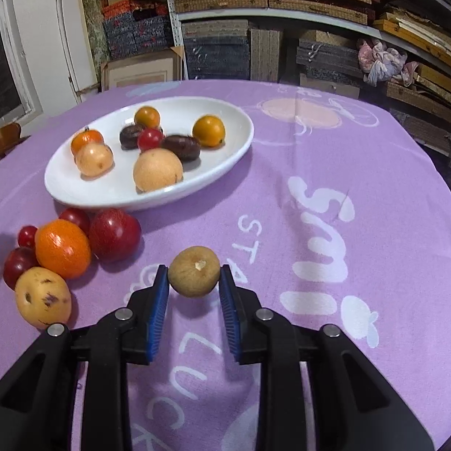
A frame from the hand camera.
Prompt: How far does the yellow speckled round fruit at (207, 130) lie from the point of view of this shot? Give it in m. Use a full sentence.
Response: The camera is separated from the yellow speckled round fruit at (207, 130) by 0.236m.

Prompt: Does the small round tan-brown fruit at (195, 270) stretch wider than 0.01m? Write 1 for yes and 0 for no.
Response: 1

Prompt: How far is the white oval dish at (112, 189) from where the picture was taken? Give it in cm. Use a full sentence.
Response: The white oval dish at (112, 189) is at a depth of 22.4cm.

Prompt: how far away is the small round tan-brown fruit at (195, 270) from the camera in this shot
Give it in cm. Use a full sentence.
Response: Seen from the camera, the small round tan-brown fruit at (195, 270) lies at a depth of 11.0cm.

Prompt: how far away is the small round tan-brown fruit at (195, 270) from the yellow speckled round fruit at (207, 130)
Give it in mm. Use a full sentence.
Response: The distance from the yellow speckled round fruit at (207, 130) to the small round tan-brown fruit at (195, 270) is 177mm.

